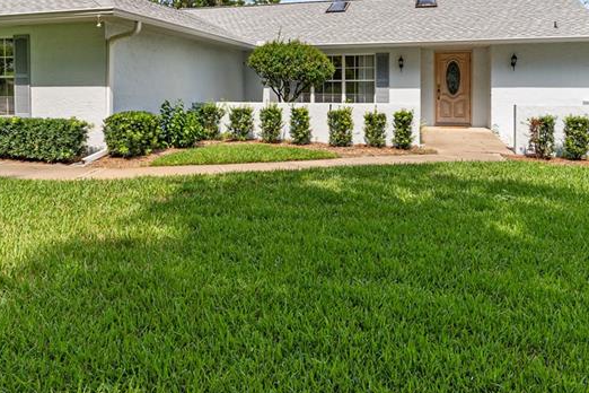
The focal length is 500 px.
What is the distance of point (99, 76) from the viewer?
970 centimetres

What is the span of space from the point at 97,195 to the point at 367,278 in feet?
13.0

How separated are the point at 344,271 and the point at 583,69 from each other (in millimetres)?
12458

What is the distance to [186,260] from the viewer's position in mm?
4004

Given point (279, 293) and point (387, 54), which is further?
point (387, 54)

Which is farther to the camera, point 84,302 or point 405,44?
point 405,44

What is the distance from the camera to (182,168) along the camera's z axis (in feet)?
28.7

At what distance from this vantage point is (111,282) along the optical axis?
140 inches

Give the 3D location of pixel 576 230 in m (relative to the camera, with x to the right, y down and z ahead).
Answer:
(2.68, 0.30, 4.99)

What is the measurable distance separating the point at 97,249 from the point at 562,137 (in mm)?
9151

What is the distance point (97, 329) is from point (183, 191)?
3.70m

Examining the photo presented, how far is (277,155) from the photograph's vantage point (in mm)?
10069

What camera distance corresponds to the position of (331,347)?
278 cm

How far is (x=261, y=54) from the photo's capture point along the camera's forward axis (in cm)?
1234

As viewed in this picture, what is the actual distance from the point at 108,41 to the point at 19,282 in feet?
23.5

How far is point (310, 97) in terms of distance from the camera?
1453 cm

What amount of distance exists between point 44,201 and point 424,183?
16.3 feet

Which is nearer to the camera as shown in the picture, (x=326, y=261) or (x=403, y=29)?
(x=326, y=261)

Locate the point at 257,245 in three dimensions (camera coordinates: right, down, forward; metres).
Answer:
(-0.33, 0.40, 4.40)

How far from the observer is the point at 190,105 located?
42.0ft

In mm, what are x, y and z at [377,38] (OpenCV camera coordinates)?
(2368, -4550, 13965)

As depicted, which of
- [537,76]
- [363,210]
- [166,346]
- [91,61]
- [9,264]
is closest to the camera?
[166,346]

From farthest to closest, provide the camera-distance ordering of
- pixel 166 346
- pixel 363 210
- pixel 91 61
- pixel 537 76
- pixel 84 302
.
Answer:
pixel 537 76
pixel 91 61
pixel 363 210
pixel 84 302
pixel 166 346
